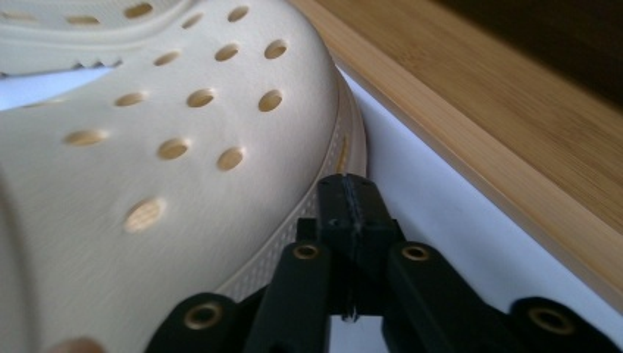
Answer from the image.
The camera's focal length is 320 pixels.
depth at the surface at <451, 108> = 6.3 inches.
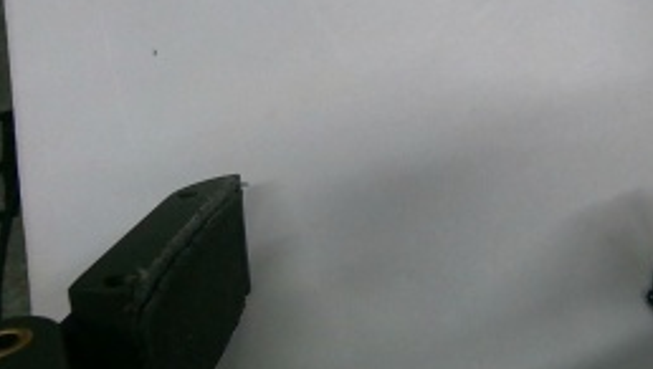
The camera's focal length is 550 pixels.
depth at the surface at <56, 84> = 5.4 inches.
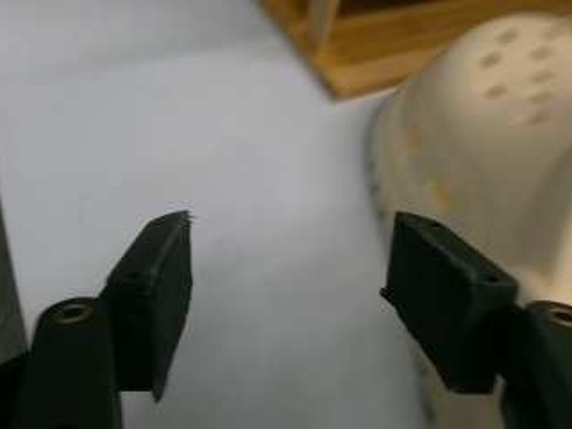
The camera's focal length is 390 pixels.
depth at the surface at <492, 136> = 6.1 inches.
